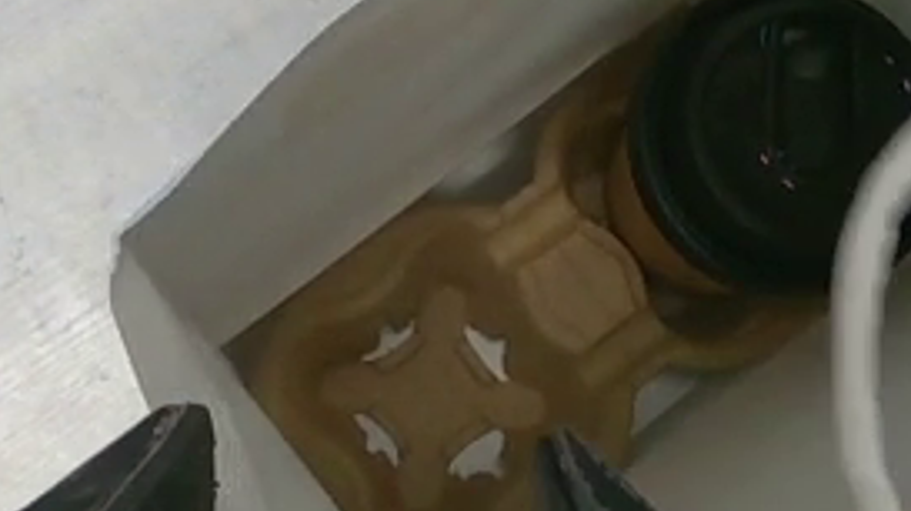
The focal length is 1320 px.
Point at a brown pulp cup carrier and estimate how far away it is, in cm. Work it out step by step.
Location: (525, 272)
Edge pixels: (434, 206), (624, 459)
Span in the image = √((624 - 434)² + (459 - 206)²) = 316 px
Actual span ≈ 10.2 cm
Distance = focal length · actual span / span in the image = 1320 · 10.2 / 316 = 42.6 cm
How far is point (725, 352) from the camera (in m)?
0.414
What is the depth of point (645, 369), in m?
0.414
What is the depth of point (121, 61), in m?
0.447
